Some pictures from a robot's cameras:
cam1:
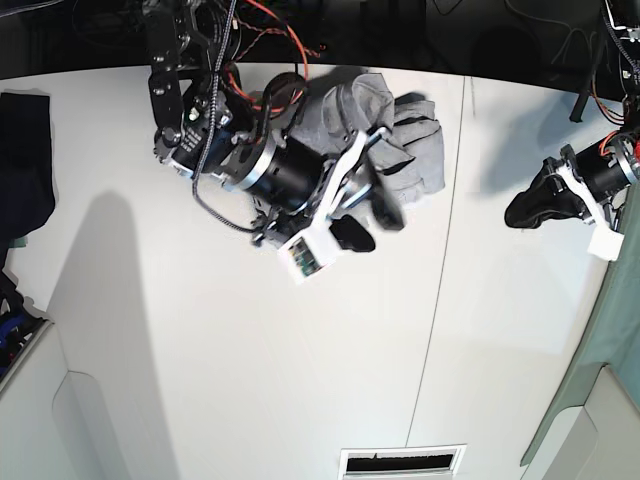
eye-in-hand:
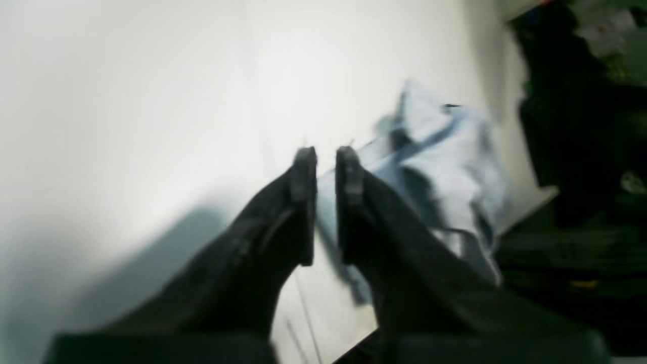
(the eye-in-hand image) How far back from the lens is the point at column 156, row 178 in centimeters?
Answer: 17.4 cm
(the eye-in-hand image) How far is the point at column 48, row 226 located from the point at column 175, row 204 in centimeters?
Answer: 6.1 cm
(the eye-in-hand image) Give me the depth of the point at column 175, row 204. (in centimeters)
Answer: 17.8 cm
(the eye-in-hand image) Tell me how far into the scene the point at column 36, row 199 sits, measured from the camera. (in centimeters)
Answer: 14.3 cm
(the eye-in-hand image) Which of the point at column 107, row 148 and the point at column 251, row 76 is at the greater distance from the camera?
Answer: the point at column 251, row 76
